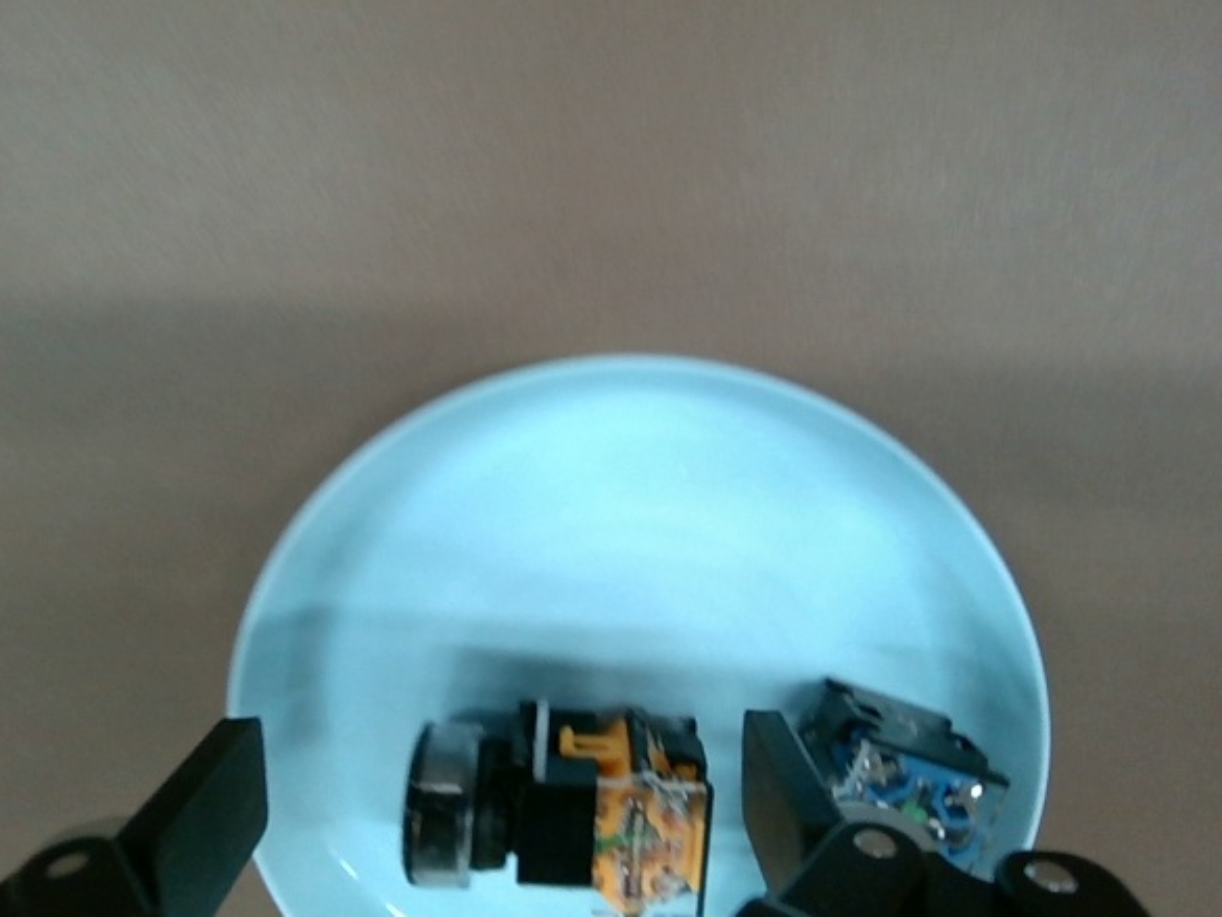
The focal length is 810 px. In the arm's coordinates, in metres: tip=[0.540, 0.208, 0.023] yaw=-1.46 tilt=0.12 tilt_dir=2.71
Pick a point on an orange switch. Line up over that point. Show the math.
Orange switch: pixel (565, 811)
Where the gripper would land: (525, 656)
Gap right in the image: about 0.011 m
Gap up in the image: about -0.021 m
Image right, in the arm's axes = (cos(yaw), sin(yaw)) = (cos(-1.46), sin(-1.46)) = (0.111, -0.994)
Image up, in the arm's axes = (-sin(yaw), cos(yaw)) = (0.994, 0.111)
Move = gap right * image right + gap up * image up = 0.011 * (0.111, -0.994) + (-0.021) * (0.994, 0.111) = (-0.020, -0.013) m
New position = tip + move = (0.540, 0.208) + (-0.020, -0.013) = (0.520, 0.195) m
Length of the move = sqrt((-0.020)^2 + (-0.013)^2) = 0.024 m
Already lined up (within 0.02 m)? 0.024 >= 0.02, so no
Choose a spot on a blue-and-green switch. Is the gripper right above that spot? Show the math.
Blue-and-green switch: pixel (901, 769)
Where the gripper would land: (525, 656)
Gap right in the image: about 0.082 m
Gap up in the image: about -0.013 m
Image right, in the arm's axes = (cos(yaw), sin(yaw)) = (cos(-1.46), sin(-1.46)) = (0.111, -0.994)
Image up, in the arm's axes = (-sin(yaw), cos(yaw)) = (0.994, 0.111)
Move = gap right * image right + gap up * image up = 0.082 * (0.111, -0.994) + (-0.013) * (0.994, 0.111) = (-0.004, -0.083) m
New position = tip + move = (0.540, 0.208) + (-0.004, -0.083) = (0.536, 0.125) m
Length of the move = sqrt((-0.004)^2 + (-0.083)^2) = 0.083 m
Lined up (within 0.02 m)? 0.083 >= 0.02, so no
